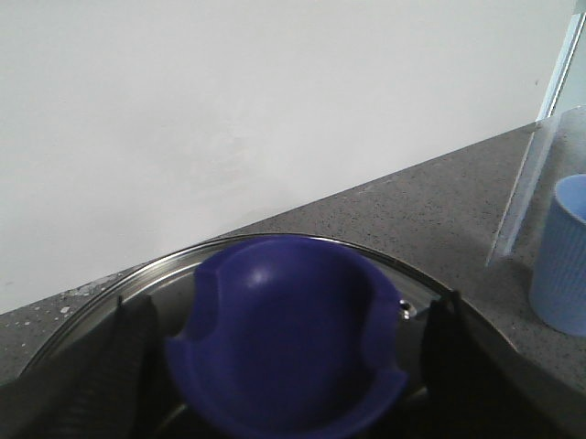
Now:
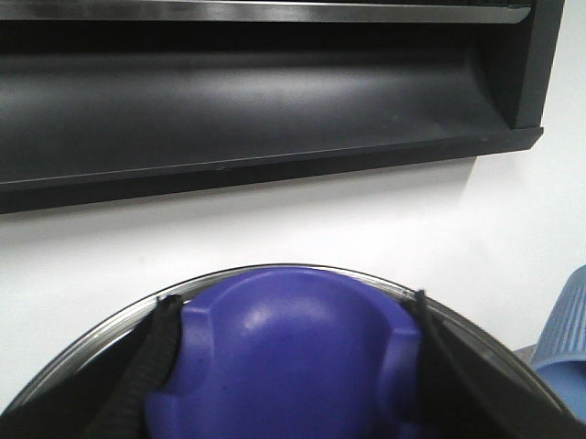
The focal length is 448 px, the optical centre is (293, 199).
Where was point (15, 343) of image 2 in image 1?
out of view
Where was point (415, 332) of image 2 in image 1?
on the gripper
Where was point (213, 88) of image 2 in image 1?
out of view
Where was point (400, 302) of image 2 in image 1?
on the gripper
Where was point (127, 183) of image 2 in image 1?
out of view
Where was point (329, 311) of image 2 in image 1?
moved
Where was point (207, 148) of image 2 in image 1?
out of view
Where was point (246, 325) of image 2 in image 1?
moved
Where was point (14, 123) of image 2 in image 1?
out of view
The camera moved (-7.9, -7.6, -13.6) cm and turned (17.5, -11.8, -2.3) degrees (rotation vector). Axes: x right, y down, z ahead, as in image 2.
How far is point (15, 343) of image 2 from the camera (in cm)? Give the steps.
Same point in image 1: out of view, so can't triangulate
Depth by eye ≈ 37.6 cm
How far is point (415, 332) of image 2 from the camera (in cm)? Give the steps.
Same point in image 1: it moves with the camera, so can't triangulate
Depth by eye ≈ 9.1 cm
